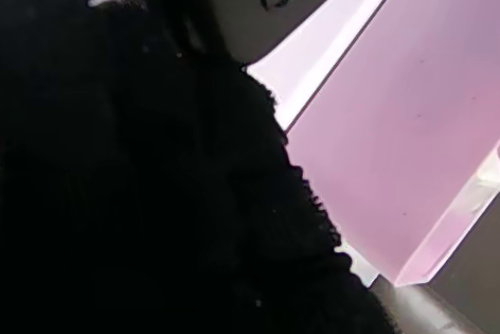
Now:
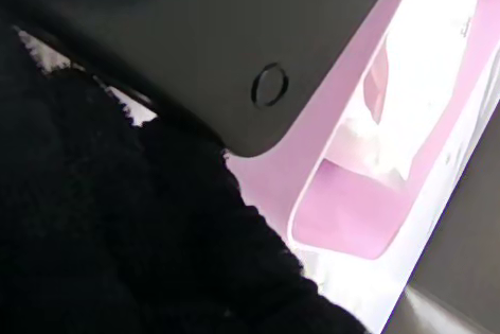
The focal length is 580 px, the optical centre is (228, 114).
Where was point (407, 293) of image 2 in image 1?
hidden
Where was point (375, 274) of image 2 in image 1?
hidden
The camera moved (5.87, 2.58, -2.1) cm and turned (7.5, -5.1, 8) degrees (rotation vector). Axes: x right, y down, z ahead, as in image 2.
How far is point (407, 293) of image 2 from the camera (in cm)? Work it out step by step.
In image 1: hidden, so can't triangulate
Depth by eye ≈ 52.9 cm
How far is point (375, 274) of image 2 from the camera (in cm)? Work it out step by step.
In image 1: hidden, so can't triangulate
Depth by eye ≈ 48.6 cm
